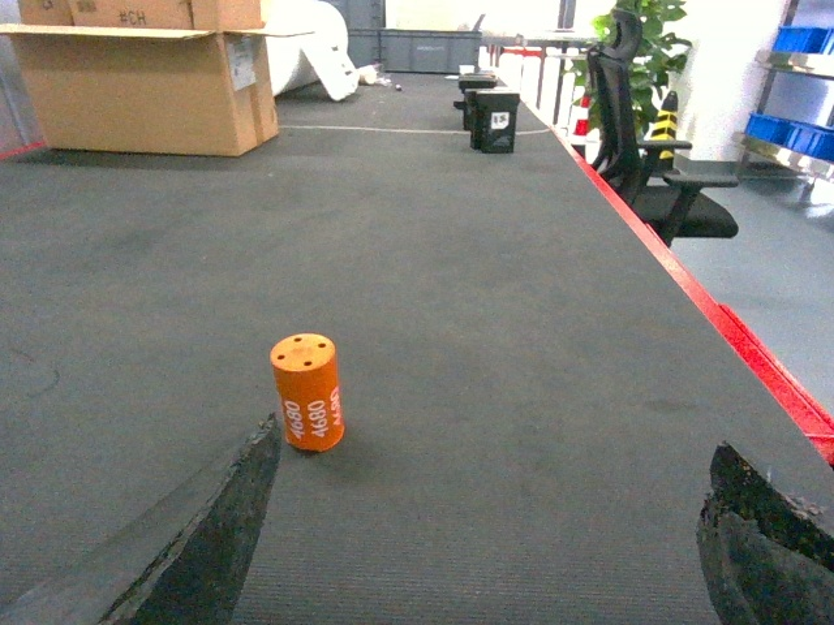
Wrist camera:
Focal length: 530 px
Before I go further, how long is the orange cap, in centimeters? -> 8.7 cm
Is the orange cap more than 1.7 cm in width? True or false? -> True
